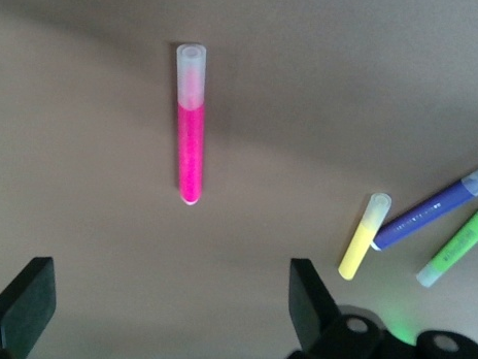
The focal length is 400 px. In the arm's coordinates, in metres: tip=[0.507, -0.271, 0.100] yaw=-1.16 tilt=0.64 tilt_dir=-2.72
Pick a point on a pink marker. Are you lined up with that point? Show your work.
Pink marker: pixel (191, 129)
Where the gripper would land, going straight down: (176, 121)
Error right in the picture ≈ 0.009 m
Error up in the picture ≈ -0.005 m
Picture right, in the arm's axes = (cos(yaw), sin(yaw)) = (cos(-1.16), sin(-1.16)) = (0.399, -0.917)
Picture up, in the arm's axes = (-sin(yaw), cos(yaw)) = (0.917, 0.399)
Move = error right · picture right + error up · picture up = 0.009 · (0.399, -0.917) + (-0.005) · (0.917, 0.399) = (-0.001, -0.010) m
New position = tip + move = (0.507, -0.271) + (-0.001, -0.010) = (0.506, -0.281) m
Length of the move = √((-0.001)² + (-0.010)²) = 0.010 m
Lined up (within 0.02 m)? 0.010 < 0.02, so yes
